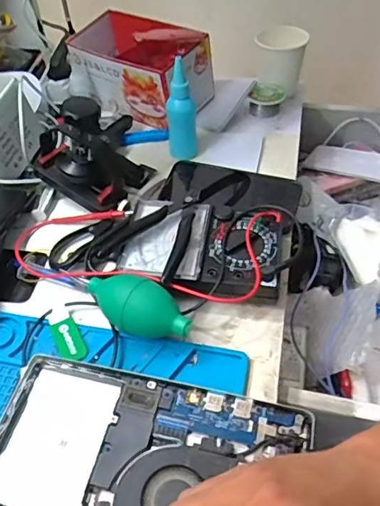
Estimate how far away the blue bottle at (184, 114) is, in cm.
58.1
